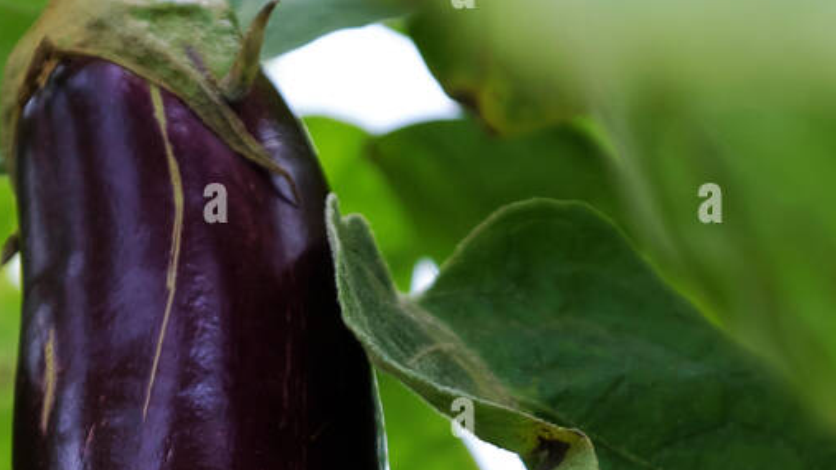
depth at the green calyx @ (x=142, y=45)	49.5 centimetres
